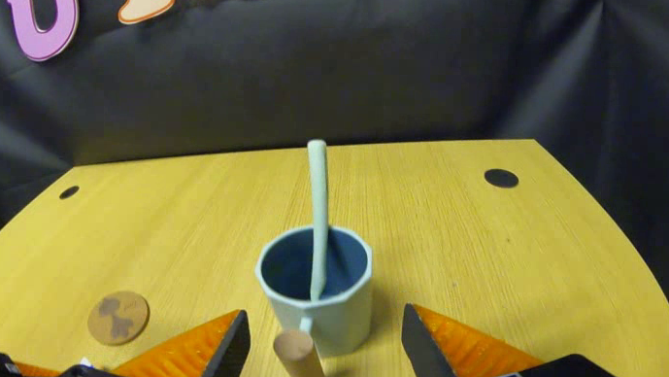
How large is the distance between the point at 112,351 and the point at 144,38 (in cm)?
54.0

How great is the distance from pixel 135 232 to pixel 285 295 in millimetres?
288

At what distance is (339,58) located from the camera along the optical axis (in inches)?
18.22

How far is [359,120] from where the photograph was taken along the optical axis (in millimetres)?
534

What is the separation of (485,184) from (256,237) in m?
0.316

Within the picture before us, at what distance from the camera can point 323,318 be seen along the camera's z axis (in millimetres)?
160

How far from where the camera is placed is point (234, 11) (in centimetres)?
40.2

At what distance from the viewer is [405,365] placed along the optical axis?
0.197m

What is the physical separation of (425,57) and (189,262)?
489mm

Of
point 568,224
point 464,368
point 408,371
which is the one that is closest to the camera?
point 464,368

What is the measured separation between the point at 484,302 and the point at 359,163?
31.4 cm

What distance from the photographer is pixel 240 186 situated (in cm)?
46.4

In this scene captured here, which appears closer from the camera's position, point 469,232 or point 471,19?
point 469,232

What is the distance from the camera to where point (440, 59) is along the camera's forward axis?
463 mm

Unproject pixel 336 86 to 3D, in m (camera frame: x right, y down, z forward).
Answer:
(0.004, -0.192, 0.494)

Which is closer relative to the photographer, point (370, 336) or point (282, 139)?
point (370, 336)

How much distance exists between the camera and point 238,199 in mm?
430

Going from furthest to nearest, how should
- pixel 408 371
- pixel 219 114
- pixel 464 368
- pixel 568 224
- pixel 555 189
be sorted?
pixel 219 114 > pixel 555 189 > pixel 568 224 > pixel 408 371 > pixel 464 368

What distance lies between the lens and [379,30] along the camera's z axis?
1.420 feet

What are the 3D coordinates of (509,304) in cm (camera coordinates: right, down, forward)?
(15.7, 11.8, 22.9)

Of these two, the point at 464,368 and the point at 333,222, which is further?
the point at 333,222

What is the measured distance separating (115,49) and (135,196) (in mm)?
325

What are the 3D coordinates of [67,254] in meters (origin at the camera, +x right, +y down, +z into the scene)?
(-0.394, 0.114, 0.324)
